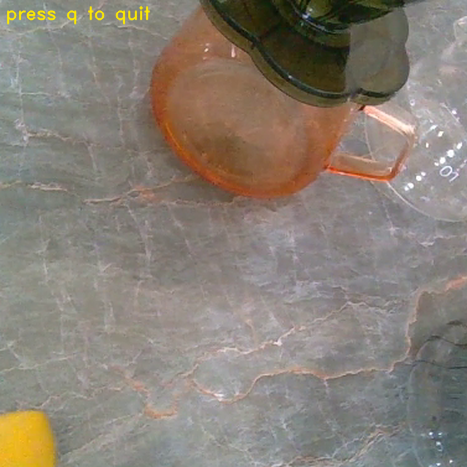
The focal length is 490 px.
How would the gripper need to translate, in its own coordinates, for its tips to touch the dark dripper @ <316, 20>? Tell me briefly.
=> 9 mm to the right, 72 mm up and 135 mm forward to get there.
